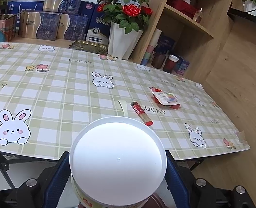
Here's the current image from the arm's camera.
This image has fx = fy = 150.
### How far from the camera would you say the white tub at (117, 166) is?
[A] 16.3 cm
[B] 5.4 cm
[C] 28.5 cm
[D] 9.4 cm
[D] 9.4 cm

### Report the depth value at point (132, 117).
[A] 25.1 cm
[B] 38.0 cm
[B] 38.0 cm

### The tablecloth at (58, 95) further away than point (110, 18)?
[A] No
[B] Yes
[A] No

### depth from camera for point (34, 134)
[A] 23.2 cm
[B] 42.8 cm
[A] 23.2 cm

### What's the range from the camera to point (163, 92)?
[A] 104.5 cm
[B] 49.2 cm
[B] 49.2 cm

